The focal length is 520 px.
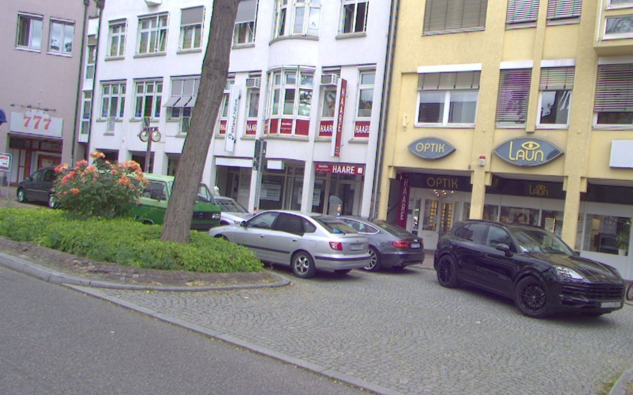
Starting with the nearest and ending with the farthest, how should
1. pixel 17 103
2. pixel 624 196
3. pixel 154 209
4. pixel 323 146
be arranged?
pixel 154 209 < pixel 624 196 < pixel 323 146 < pixel 17 103

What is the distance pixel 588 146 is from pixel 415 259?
6.89 metres

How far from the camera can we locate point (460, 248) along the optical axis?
11.8 metres

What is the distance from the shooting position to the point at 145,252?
29.4ft

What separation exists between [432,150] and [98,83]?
74.4 feet

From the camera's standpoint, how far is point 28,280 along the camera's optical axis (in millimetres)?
8253

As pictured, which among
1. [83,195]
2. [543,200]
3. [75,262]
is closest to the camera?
[75,262]

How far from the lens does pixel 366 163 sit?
20.8m

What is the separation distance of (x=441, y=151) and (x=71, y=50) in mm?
27939

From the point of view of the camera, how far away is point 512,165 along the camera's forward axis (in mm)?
17093

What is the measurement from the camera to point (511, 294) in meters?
10.1

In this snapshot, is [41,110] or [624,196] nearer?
[624,196]

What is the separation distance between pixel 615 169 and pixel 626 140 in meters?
0.92

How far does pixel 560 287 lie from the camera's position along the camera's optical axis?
8.89 metres

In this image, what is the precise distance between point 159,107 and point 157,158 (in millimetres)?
2577

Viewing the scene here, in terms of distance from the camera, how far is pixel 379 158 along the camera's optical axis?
2031cm

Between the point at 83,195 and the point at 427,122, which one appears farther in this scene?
the point at 427,122

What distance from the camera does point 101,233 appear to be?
9.67 m

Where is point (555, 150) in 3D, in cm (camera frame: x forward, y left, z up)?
(1604, -772, 148)

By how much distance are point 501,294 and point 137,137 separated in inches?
977

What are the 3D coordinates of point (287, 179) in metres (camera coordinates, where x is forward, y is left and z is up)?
(27.02, 1.39, 0.88)

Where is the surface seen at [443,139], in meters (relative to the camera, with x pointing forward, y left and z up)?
(18.69, -4.64, 2.03)

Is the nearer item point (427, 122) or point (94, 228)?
point (94, 228)
